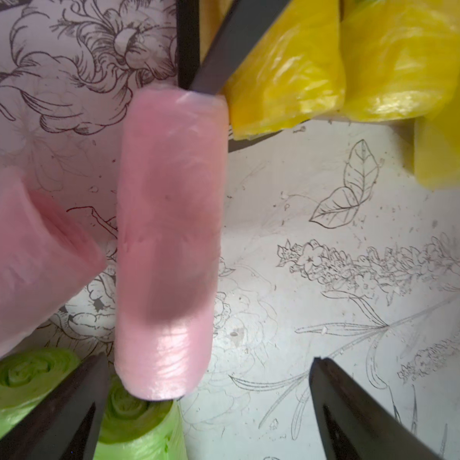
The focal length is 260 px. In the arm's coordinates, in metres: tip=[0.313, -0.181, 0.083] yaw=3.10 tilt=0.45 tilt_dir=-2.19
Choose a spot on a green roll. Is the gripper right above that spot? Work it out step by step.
Green roll: at (2, 396)
Spot straight below the gripper: (194, 327)
Offset right in the picture ≈ -0.084 m
Offset up in the picture ≈ -0.020 m
Picture right, in the arm's axes = (cos(yaw), sin(yaw)) = (cos(3.10), sin(3.10)) = (-0.999, 0.042)
Picture up, in the arm's axes = (-sin(yaw), cos(yaw)) = (-0.042, -0.999)
Move = offset right × picture right + offset up × picture up = -0.084 × (-0.999, 0.042) + (-0.020) × (-0.042, -0.999) = (0.085, 0.016) m
Target = tip + move = (0.313, -0.181) + (0.085, 0.016) = (0.398, -0.165) m
Distance to move = √(0.085² + 0.016²) = 0.086 m
Lined up (within 0.02 m)? 0.086 ≥ 0.02, so no
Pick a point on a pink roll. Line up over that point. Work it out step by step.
Pink roll: at (176, 123)
Spot straight below the gripper: (194, 327)
Offset right in the picture ≈ -0.009 m
Offset up in the picture ≈ 0.089 m
Picture right, in the arm's axes = (cos(yaw), sin(yaw)) = (cos(3.10), sin(3.10)) = (-0.999, 0.042)
Picture up, in the arm's axes = (-sin(yaw), cos(yaw)) = (-0.042, -0.999)
Move = offset right × picture right + offset up × picture up = -0.009 × (-0.999, 0.042) + 0.089 × (-0.042, -0.999) = (0.005, -0.089) m
Target = tip + move = (0.313, -0.181) + (0.005, -0.089) = (0.318, -0.270) m
Distance to move = √(0.005² + (-0.089)²) = 0.089 m
Lined up already (within 0.02 m)? 0.089 ≥ 0.02, so no
